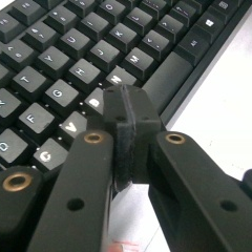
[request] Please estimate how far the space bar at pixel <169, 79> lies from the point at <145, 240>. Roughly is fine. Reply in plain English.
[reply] The distance is about 4 inches.
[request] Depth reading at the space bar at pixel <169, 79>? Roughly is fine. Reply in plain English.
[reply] Looks like 5 inches.
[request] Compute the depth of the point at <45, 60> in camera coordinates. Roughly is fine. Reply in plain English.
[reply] Looks like 5 inches.
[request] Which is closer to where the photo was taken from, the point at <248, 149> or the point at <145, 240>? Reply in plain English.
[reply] The point at <145, 240> is nearer.
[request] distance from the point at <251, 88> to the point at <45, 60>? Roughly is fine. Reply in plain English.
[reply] roughly 6 inches
